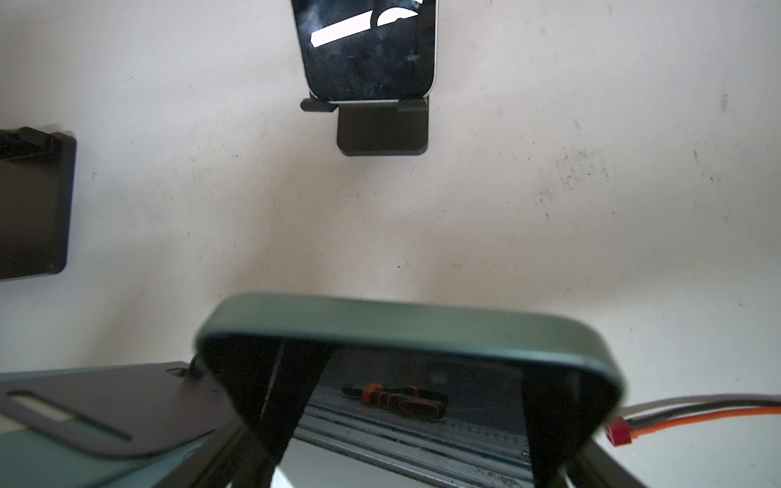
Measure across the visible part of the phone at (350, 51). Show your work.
Physical size ≈ 7.1 cm
Edge pixels: (301, 51), (435, 51)
Apparent size = 435 - 301 = 134 px
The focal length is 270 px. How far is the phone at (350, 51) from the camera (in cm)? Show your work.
Depth = focal length * physical size / apparent size = 270 * 7.1 / 134 = 14.3 cm
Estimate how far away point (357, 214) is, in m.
0.214
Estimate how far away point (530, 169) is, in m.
0.208
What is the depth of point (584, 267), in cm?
19.2
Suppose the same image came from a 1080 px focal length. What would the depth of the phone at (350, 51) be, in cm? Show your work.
Depth = focal length * physical size / apparent size = 1080 * 7.1 / 134 = 57.2 cm
